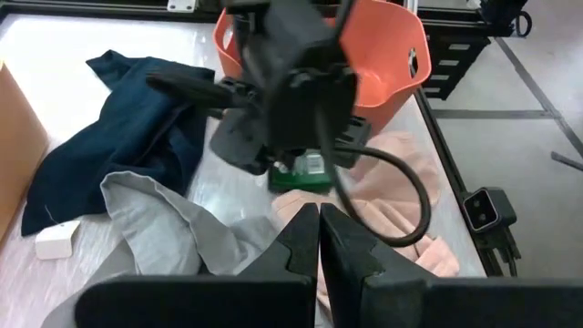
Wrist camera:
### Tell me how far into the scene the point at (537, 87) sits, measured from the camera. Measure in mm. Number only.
1979

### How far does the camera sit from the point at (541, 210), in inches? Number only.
56.8

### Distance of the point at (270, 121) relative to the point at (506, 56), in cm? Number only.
265.3

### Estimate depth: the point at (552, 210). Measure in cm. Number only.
144.9

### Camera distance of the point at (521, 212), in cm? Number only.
142.5

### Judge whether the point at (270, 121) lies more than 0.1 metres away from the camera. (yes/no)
yes

